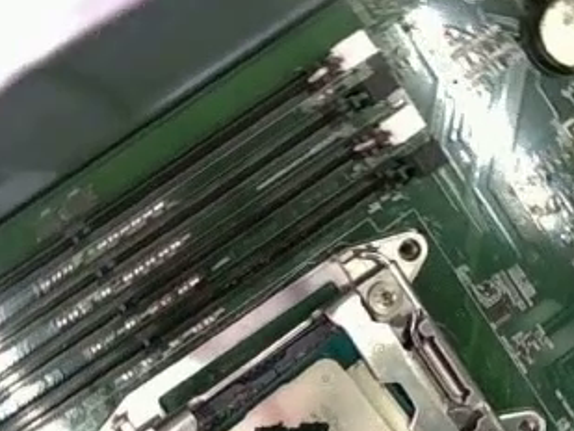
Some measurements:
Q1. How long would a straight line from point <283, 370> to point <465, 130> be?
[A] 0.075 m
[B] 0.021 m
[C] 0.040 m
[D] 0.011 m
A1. A

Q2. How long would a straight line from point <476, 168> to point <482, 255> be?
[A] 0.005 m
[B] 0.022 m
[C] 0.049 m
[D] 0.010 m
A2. B

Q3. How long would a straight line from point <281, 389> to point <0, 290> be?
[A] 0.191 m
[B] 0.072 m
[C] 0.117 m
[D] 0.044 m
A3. B

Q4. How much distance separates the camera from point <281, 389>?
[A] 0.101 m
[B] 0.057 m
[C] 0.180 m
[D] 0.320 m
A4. C

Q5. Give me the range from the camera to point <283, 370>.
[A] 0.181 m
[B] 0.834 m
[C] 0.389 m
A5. A

